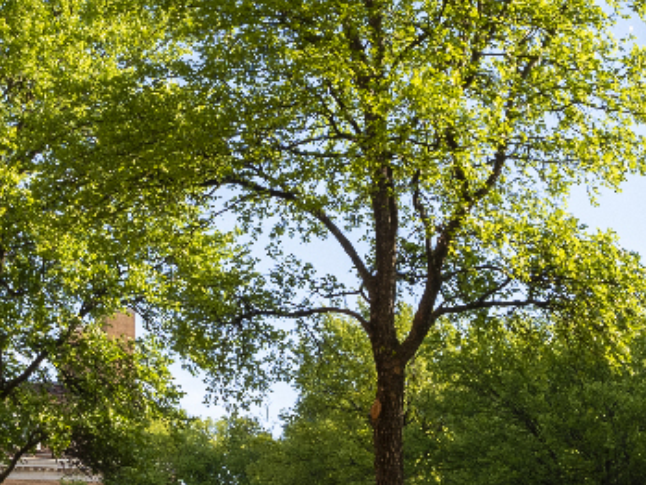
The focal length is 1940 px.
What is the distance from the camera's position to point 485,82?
767 inches

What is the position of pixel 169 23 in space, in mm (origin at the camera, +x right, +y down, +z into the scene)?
(-1653, -2370, 20982)

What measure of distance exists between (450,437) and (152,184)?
17219 millimetres

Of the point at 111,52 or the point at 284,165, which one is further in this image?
the point at 111,52

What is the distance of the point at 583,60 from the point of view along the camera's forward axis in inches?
747

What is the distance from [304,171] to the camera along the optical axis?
2040cm

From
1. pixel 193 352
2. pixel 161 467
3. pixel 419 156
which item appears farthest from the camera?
pixel 161 467

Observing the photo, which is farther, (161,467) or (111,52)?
(161,467)

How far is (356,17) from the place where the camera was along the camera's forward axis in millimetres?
19011

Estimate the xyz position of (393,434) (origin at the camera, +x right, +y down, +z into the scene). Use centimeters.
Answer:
(67, 191, 1980)

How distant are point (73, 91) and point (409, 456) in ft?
54.3

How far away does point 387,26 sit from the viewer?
19.1 m

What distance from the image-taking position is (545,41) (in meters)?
19.4

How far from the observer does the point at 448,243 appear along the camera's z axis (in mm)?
19876

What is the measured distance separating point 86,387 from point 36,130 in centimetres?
396

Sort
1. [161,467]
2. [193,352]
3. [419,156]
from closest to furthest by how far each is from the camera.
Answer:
[419,156] < [193,352] < [161,467]

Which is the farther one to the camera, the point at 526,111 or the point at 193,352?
the point at 193,352

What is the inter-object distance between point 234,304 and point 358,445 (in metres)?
19.4

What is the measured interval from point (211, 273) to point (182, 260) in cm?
156

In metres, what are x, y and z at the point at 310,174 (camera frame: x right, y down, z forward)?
(-0.15, -0.70, 20.33)

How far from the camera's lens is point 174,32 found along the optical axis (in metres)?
22.0

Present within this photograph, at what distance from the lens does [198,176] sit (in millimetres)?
20272

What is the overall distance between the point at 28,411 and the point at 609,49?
9985 millimetres
